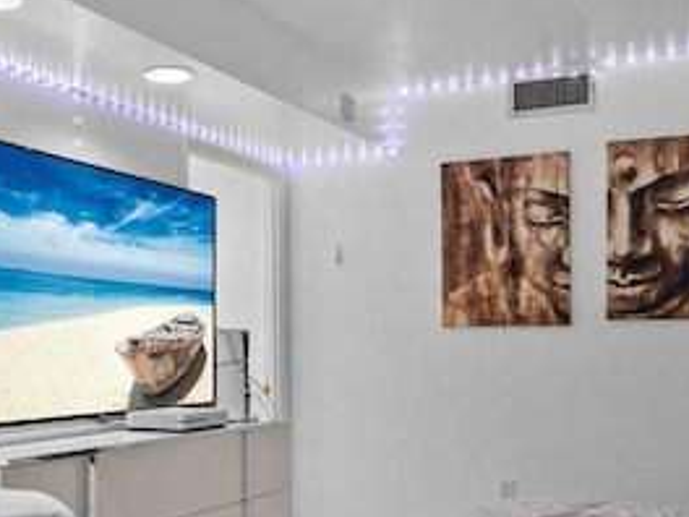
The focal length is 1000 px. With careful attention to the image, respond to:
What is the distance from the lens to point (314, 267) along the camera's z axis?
535 centimetres

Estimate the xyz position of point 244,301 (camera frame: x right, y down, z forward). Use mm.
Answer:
(-590, 253, 5794)

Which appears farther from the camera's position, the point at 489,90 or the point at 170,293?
the point at 489,90

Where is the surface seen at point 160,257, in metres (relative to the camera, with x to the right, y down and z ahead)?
(-0.74, 0.00, 3.97)

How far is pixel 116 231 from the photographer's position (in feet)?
12.2

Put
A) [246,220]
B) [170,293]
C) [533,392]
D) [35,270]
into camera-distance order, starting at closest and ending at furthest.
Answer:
[35,270]
[170,293]
[533,392]
[246,220]

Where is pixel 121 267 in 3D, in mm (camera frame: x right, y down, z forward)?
(-843, 36, 3729)

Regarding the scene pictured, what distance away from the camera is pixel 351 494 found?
5176mm

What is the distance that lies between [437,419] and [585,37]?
191 centimetres

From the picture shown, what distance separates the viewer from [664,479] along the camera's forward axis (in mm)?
4525

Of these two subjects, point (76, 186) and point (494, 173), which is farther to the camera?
point (494, 173)

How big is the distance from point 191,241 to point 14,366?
119 centimetres

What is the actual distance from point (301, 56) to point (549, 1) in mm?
1009

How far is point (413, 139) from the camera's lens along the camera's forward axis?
5150mm

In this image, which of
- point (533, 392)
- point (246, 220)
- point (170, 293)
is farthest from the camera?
point (246, 220)

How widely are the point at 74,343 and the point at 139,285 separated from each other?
45cm

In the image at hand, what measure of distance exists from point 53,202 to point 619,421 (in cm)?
272

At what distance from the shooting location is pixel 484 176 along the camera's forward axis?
4958 millimetres

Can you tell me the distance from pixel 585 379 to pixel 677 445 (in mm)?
479

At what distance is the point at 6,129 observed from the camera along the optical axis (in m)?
3.55

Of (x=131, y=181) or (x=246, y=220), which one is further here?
(x=246, y=220)

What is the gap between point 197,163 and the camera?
595cm

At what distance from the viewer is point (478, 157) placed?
16.4 ft
